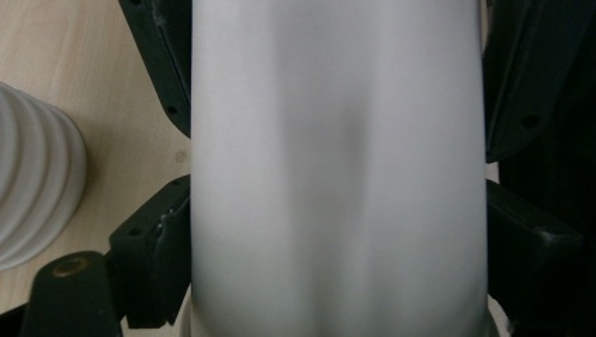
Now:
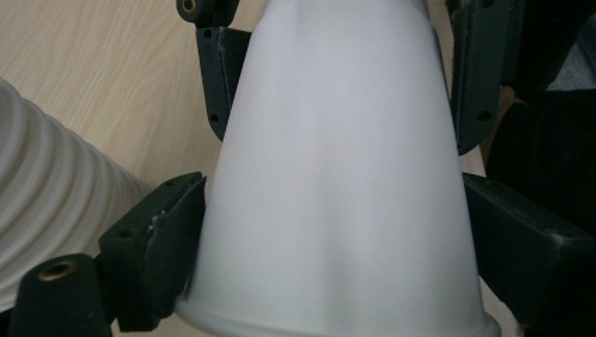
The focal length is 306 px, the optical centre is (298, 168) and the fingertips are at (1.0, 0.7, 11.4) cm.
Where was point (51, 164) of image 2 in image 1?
out of view
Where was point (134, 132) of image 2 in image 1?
[42, 40]
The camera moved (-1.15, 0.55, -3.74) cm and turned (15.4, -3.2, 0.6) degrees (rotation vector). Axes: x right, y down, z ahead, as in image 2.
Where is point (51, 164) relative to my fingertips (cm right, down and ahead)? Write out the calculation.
Same point in image 1: out of view, so can't triangulate
Depth ≈ 12.3 cm
Right of the camera = (x - centre x) × depth / focal length = (51 - 298) × 12.3 / 306 = -9.9 cm
Down from the camera = (y - centre y) × depth / focal length = (164 - 168) × 12.3 / 306 = -0.2 cm
From the fingertips = (right, down, depth) - fingertips = (-9.9, -0.2, 12.3) - (1.0, 0.7, 11.4) = (-10.9, -0.9, 0.9) cm
Between the fingers? no
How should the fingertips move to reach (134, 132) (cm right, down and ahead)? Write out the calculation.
Same point in image 1: (42, 40)
Lens distortion: small
With the camera's turn undone = (42, 40) rotated by (-15.4, 3.2, -0.6) degrees = (85, 134)
Disparity in x = 85 - 134 = -49 px
Pixels from centre = 85 - 298 = -213 px
Depth = (focal length × move right - pixels from centre × move ahead) / disparity = (306 × (-1.15) - (-213) × (-3.74)) / (-49) = (-351.9 - 796.62) / (-49) = -1148.52 / (-49) = 23.4 cm
Right of the camera = (x - centre x) × depth / focal length = (134 - 298) × 23.4 / 306 = -12.5 cm
Down from the camera = (y - centre y) × depth / focal length = (132 - 168) × 23.4 / 306 = -2.8 cm
From the fingertips = (right, down, depth) - fingertips = (-12.5, -2.8, 23.4) - (1.0, 0.7, 11.4) = (-13.5, -3.5, 12.0) cm
Between the fingers? no
